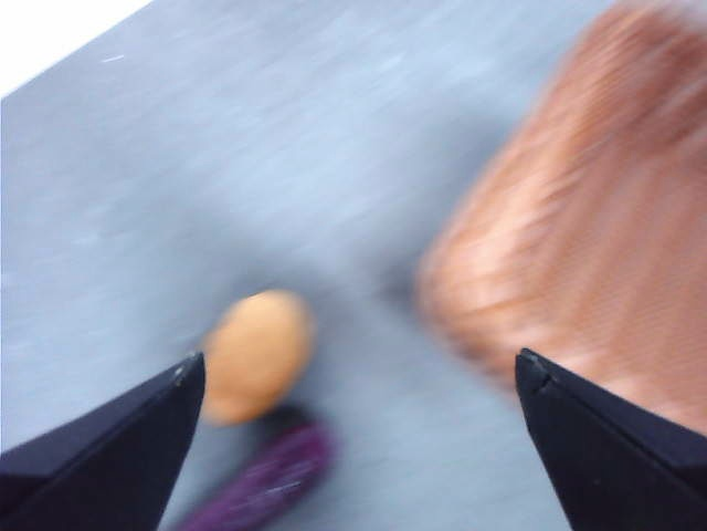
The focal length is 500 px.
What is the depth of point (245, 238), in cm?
43.4
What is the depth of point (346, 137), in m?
0.47
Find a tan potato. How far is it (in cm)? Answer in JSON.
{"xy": [259, 347], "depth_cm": 33.2}
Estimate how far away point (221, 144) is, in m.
0.48
